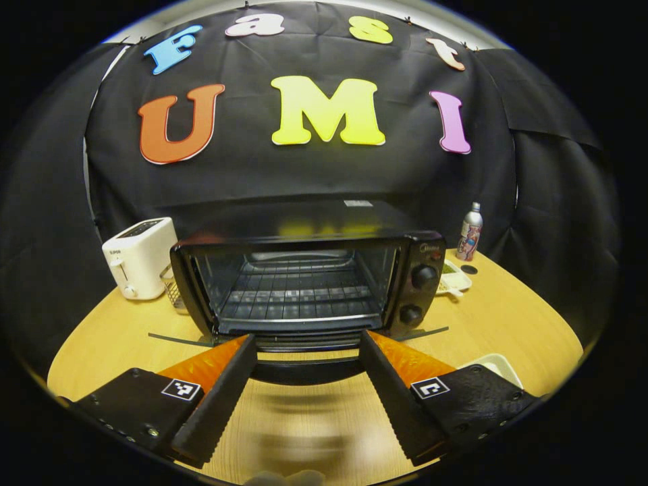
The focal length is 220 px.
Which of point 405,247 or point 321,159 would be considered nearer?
point 405,247

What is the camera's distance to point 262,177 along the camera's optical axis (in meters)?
0.550

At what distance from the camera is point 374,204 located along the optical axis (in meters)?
0.374

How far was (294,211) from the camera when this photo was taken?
332mm

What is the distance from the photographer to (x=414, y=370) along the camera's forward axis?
0.085m

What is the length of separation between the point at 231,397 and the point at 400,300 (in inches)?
9.05

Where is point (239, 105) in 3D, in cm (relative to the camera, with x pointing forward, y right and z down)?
(47.2, -23.7, -46.0)

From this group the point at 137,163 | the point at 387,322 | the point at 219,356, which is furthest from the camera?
the point at 137,163

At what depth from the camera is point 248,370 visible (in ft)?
0.366

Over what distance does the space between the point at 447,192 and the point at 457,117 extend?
0.350 meters

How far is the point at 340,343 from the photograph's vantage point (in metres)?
0.280

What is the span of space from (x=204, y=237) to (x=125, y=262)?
0.257 m

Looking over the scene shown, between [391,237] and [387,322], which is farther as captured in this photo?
[387,322]

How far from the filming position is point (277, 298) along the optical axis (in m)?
0.336

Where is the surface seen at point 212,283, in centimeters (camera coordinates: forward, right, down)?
(27.0, -15.6, 6.4)

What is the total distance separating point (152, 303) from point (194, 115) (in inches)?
23.64

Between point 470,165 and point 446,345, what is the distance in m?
0.736

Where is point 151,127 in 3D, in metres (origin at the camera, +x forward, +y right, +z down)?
(0.415, -0.533, -0.423)

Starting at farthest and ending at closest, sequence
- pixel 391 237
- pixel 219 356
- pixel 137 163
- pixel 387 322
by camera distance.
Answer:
pixel 137 163
pixel 387 322
pixel 391 237
pixel 219 356

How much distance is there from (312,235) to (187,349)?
0.289 meters

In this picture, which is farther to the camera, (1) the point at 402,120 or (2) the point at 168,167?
(1) the point at 402,120

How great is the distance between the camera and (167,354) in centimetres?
23.3

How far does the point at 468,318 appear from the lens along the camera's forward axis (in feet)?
1.048
